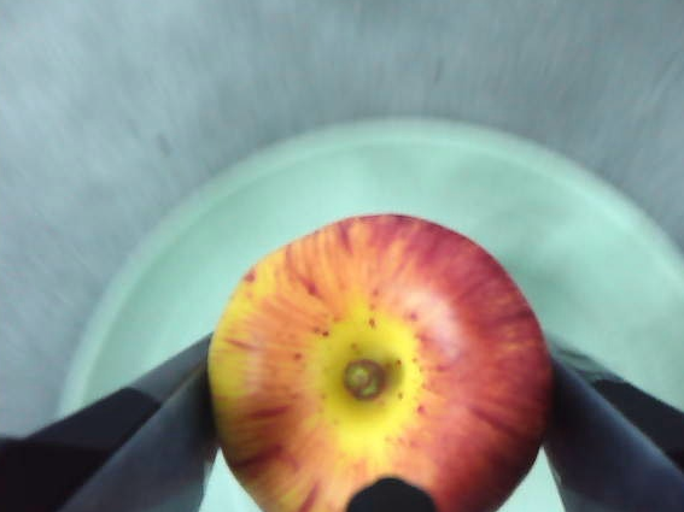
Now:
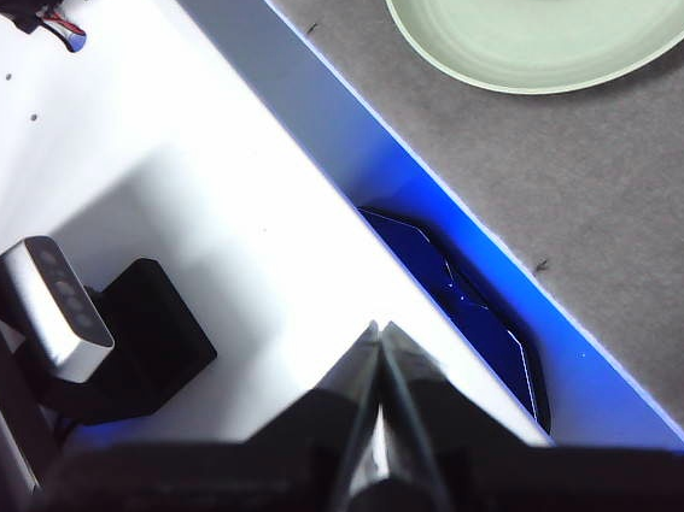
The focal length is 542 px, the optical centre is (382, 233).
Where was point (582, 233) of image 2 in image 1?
out of view
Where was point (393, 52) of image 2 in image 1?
out of view
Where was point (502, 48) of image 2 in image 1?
out of view
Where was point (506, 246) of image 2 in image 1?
out of view
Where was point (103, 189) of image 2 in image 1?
out of view
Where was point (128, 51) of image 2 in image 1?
out of view
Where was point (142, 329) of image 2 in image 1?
out of view
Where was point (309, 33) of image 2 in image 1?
out of view
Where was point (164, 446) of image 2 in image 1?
on the gripper
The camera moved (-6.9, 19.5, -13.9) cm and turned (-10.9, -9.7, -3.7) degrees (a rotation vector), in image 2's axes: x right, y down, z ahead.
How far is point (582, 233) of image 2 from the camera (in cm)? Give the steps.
Same point in image 1: out of view, so can't triangulate
Depth by eye ≈ 29.9 cm
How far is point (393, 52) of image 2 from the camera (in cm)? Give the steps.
Same point in image 1: out of view, so can't triangulate
Depth by eye ≈ 35.1 cm
